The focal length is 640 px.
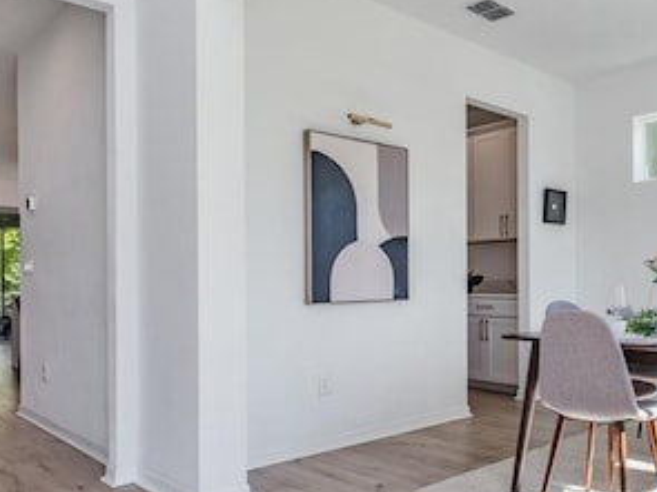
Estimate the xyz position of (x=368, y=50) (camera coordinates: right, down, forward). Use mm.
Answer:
(286, -1225, 4154)

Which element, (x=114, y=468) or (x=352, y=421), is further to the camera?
(x=352, y=421)

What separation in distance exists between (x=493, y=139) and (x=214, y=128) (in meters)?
3.35

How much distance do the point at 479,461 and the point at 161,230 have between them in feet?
6.54

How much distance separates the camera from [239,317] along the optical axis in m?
2.97

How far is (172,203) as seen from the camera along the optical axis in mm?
3074

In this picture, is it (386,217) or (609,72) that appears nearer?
(386,217)

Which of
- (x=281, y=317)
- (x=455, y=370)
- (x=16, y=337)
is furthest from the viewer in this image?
(x=16, y=337)

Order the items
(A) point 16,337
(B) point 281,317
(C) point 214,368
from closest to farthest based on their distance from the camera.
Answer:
(C) point 214,368 < (B) point 281,317 < (A) point 16,337

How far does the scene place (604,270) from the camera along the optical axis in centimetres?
512

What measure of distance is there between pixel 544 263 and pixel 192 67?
3316mm

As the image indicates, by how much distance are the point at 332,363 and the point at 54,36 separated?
2.69 m

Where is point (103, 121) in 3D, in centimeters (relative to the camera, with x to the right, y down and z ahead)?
(-113, -64, 376)

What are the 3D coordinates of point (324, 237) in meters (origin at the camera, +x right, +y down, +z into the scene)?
(0.00, -0.04, 3.82)

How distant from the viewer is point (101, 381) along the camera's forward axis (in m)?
3.83

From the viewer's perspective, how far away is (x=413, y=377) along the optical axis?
426 cm

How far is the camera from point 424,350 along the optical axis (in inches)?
171

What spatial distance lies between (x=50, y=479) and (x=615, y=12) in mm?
4198

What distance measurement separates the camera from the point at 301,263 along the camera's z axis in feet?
12.4

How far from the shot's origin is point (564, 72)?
5.22 metres

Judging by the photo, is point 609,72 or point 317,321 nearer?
point 317,321

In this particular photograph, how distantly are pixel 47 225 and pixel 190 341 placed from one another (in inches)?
84.4

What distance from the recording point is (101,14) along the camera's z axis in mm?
3872
